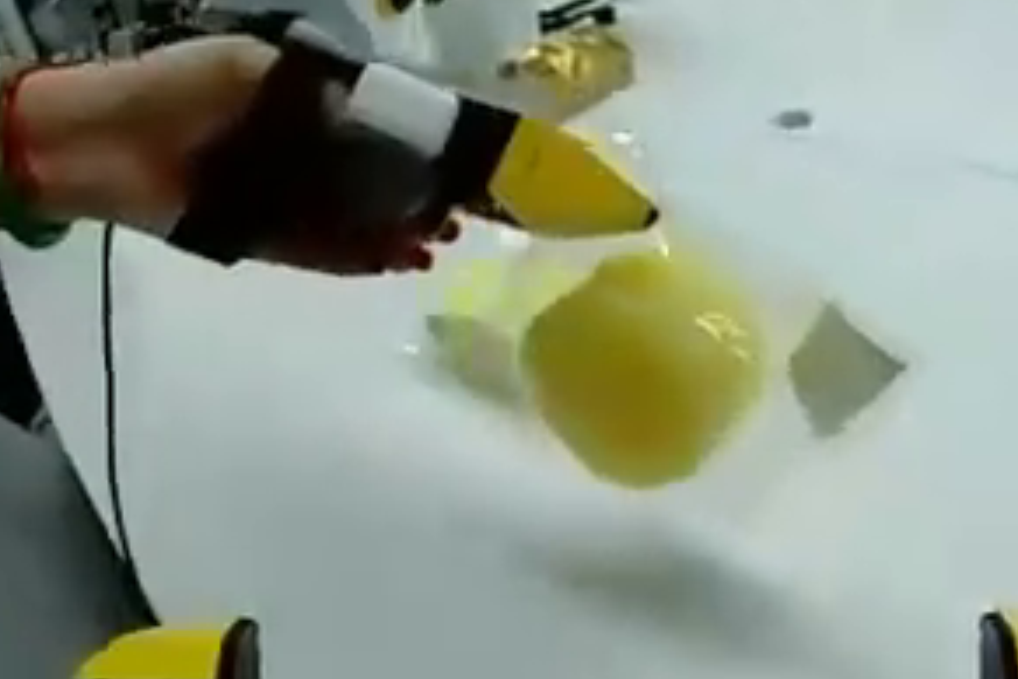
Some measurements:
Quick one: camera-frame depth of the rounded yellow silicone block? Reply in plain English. I'd say 22.7 cm.
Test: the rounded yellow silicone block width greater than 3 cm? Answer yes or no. Yes.
